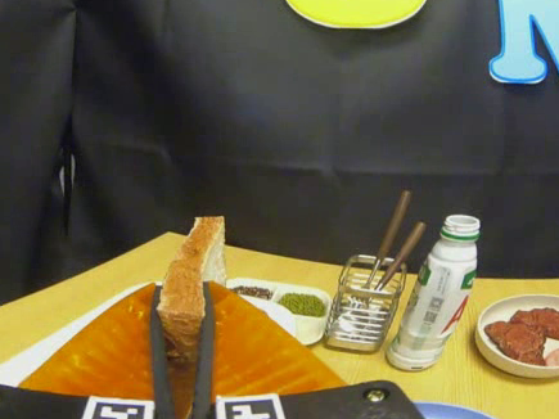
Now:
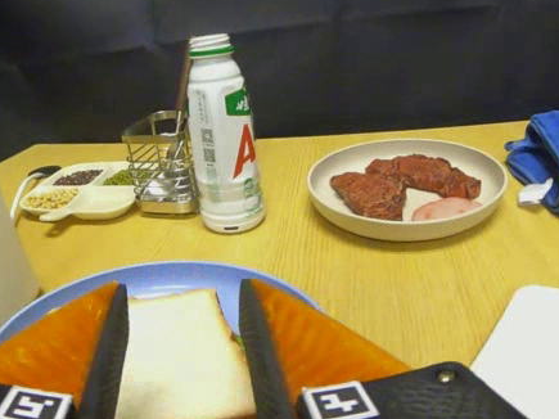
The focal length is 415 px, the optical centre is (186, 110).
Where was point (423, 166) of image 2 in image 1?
[554, 319]
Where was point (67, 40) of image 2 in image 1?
[236, 139]
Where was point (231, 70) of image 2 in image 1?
[472, 253]
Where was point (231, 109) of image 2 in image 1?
[463, 285]
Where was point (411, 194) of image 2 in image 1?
[548, 343]
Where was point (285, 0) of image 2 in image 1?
[462, 143]
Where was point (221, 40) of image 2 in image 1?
[473, 220]
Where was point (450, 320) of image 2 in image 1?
out of view
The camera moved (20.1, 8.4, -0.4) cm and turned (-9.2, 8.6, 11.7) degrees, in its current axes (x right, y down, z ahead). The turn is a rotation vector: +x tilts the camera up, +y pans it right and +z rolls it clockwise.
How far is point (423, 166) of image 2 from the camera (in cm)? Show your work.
Match in image 1: (554, 319)
Lens distortion: too large to triangulate
Depth ≈ 37.5 cm
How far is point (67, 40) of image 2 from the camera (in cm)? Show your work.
Match in image 1: (236, 139)
Lens distortion: too large to triangulate
Depth ≈ 74.8 cm
